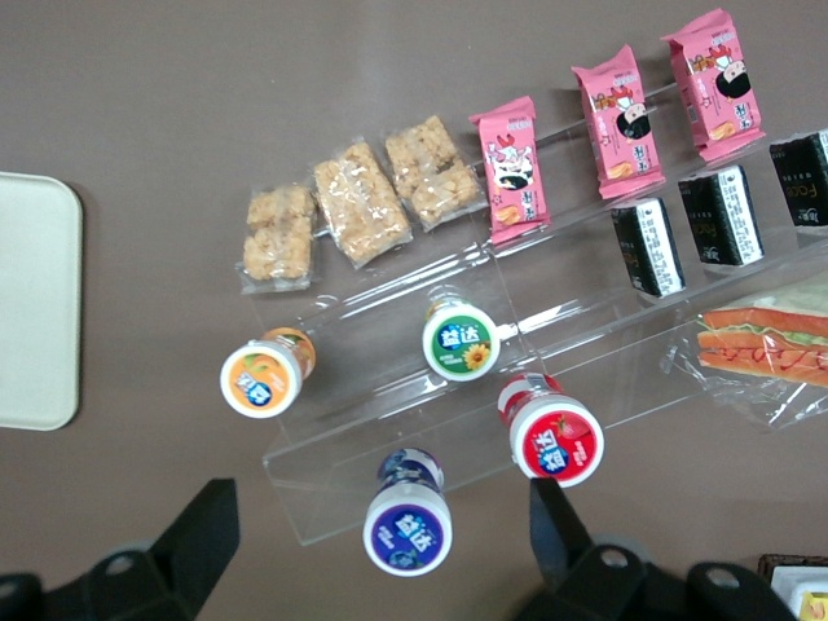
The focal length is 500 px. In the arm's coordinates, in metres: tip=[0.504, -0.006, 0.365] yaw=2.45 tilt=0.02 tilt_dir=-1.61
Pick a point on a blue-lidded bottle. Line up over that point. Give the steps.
Blue-lidded bottle: pixel (408, 524)
Where the gripper would land: (417, 323)
Offset right in the image ≈ -0.002 m
Offset up in the image ≈ -0.094 m
Image right, in the arm's axes = (cos(yaw), sin(yaw)) = (cos(2.45), sin(2.45)) = (-0.770, 0.638)
Image up, in the arm's axes = (-sin(yaw), cos(yaw)) = (-0.638, -0.770)
Move = offset right × image right + offset up × image up = -0.002 × (-0.770, 0.638) + (-0.094) × (-0.638, -0.770) = (0.062, 0.071) m
Target = tip + move = (0.504, -0.006) + (0.062, 0.071) = (0.566, 0.065) m
Length of the move = √(0.062² + 0.071²) = 0.094 m
Already lined up (within 0.02 m)? 0.094 ≥ 0.02, so no
